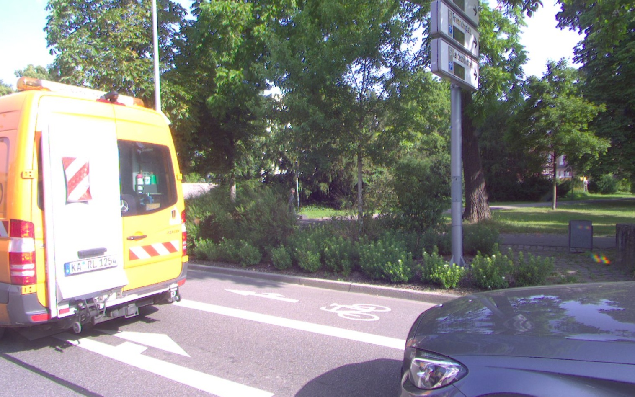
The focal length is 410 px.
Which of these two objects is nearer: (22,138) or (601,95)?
(22,138)

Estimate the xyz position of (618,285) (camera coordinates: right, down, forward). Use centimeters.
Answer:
(452, 126, 613)

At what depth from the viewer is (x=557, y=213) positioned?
916 inches

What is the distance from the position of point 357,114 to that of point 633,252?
6149 mm

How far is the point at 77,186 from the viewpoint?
404 cm

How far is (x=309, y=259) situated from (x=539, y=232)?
9749 mm

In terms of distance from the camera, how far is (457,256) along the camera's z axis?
7524 mm

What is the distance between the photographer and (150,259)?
5077 millimetres

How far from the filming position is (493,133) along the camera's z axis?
38639mm

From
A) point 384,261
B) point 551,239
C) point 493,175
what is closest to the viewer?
point 384,261

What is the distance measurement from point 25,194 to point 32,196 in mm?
75

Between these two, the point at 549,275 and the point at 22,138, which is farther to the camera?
the point at 549,275

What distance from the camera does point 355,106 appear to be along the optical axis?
10336 mm

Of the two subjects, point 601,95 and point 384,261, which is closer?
point 384,261

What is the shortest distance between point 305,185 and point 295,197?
54.4 feet

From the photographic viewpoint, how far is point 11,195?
12.6 feet

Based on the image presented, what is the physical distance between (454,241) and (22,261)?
7.53m

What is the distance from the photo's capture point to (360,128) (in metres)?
10.1

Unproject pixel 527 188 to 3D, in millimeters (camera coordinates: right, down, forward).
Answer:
(19329, -894, 37625)

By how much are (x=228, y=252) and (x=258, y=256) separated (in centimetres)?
70

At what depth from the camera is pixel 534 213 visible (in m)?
23.6

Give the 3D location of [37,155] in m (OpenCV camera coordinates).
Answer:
(-2.65, -0.38, 3.91)

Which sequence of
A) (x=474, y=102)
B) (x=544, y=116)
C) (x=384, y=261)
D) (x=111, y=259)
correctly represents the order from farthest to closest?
(x=544, y=116), (x=474, y=102), (x=384, y=261), (x=111, y=259)
